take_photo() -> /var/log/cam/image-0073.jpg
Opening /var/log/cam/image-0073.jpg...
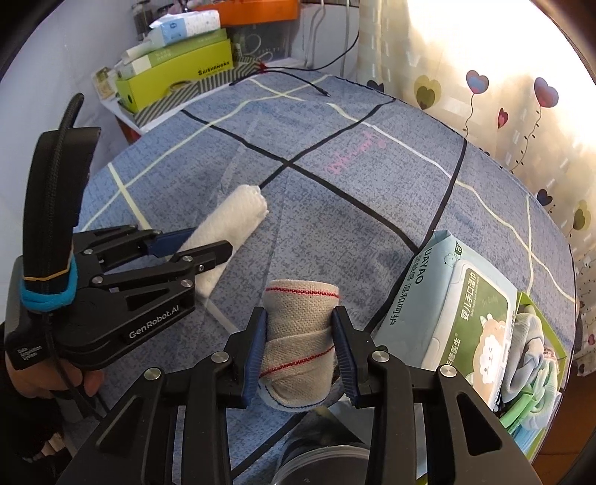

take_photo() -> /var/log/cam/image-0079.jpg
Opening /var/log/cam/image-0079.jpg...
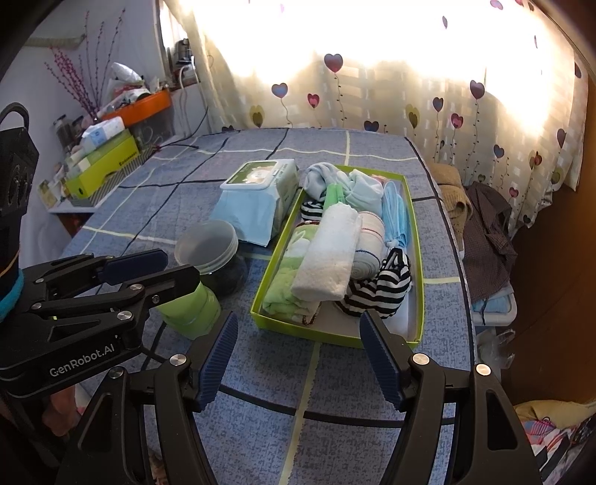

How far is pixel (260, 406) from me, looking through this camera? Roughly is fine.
Approx. 163 mm.
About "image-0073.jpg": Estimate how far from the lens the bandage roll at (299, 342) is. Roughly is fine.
Approx. 107 mm.
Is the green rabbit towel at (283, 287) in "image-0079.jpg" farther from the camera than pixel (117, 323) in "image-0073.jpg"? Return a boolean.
True
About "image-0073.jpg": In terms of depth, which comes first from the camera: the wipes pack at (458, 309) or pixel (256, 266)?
The wipes pack at (458, 309).
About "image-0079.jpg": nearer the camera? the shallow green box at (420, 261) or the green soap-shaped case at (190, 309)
The green soap-shaped case.
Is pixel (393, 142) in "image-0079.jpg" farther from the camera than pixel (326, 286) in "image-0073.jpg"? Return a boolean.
True
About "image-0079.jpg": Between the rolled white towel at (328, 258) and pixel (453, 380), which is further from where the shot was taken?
The rolled white towel at (328, 258).
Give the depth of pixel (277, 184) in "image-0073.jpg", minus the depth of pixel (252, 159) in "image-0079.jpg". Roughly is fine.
-244 mm.
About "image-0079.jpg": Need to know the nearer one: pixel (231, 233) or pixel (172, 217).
Pixel (231, 233).
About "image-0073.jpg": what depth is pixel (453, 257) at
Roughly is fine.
Approx. 131 mm.
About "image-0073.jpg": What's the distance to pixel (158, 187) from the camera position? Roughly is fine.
Approx. 229 mm.
